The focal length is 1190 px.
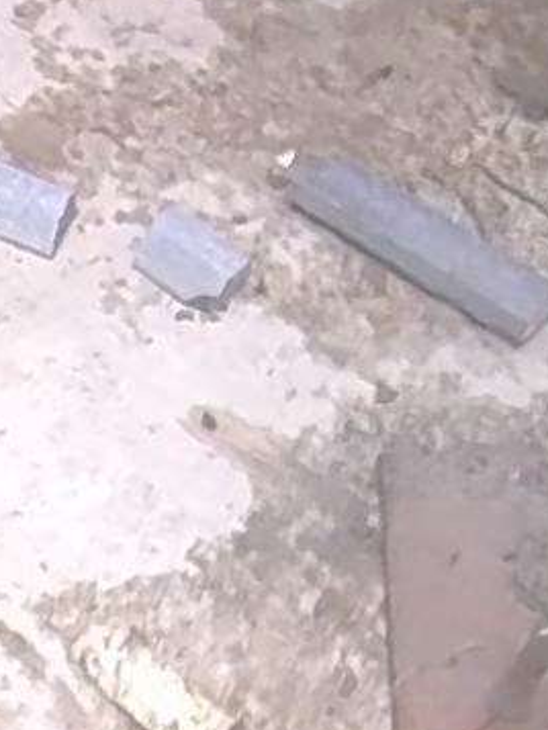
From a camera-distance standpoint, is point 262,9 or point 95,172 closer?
point 95,172

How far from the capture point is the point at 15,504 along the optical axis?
0.684 metres

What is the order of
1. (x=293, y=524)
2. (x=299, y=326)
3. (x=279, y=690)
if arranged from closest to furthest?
(x=279, y=690) → (x=293, y=524) → (x=299, y=326)

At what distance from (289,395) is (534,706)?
240 mm

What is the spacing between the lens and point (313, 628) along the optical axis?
66.0cm

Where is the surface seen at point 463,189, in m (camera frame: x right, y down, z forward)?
(0.134, -0.125, 0.882)

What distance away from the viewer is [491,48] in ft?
3.311

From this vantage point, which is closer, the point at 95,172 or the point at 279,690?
the point at 279,690

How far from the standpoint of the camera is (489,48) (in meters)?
1.009

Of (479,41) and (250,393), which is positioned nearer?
(250,393)

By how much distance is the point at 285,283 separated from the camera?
82.7 centimetres

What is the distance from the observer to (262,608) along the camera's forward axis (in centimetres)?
66.3

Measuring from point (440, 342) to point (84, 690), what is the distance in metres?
0.331

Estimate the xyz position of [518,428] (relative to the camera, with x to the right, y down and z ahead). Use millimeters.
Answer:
(151, 40, 766)

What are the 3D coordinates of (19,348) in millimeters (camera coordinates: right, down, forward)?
(-164, -10, 756)

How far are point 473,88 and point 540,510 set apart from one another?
38.8cm

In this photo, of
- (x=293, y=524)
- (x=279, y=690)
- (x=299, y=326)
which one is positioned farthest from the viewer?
(x=299, y=326)

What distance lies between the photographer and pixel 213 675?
2.090ft

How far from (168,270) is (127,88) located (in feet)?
0.656

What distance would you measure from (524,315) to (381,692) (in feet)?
0.943

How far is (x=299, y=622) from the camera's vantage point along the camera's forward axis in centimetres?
66.1

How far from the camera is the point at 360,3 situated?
1036 mm

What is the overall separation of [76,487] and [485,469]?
24.8 cm
